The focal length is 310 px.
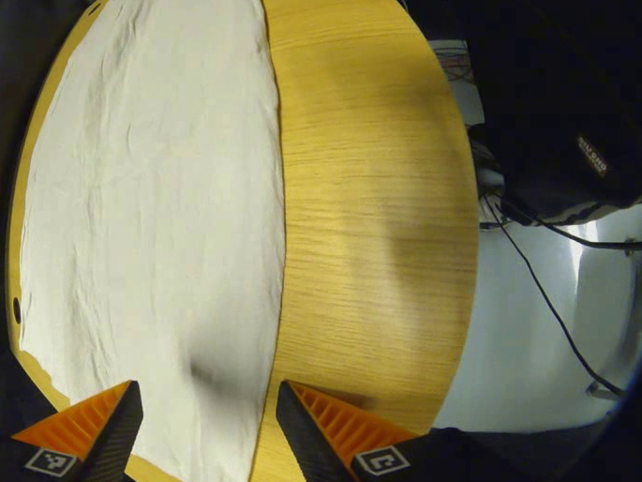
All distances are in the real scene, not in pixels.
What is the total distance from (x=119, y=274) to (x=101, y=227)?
0.169 ft

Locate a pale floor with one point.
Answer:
(534, 331)

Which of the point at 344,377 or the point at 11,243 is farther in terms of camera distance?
the point at 11,243

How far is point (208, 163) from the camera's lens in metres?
0.154

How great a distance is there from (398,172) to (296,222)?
53mm

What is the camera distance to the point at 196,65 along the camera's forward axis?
0.164 meters

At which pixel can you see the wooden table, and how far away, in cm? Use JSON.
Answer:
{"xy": [365, 200], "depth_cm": 12.6}

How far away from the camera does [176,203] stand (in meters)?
0.161

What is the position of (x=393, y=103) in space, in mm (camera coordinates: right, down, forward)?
(38, -69, 122)

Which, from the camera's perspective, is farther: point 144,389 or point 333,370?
point 144,389

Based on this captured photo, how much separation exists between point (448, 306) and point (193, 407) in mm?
161

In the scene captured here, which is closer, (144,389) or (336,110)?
(336,110)

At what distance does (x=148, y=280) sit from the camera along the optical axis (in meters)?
0.167

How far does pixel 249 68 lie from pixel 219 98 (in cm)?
2.8

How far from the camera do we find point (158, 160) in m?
0.169

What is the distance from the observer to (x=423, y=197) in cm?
11.8

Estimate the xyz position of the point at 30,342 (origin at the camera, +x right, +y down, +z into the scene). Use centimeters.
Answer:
(-42.2, 17.8, 26.5)

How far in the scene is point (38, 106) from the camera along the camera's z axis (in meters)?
0.359

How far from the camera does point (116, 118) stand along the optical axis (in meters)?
0.192

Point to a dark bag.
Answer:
[562, 172]
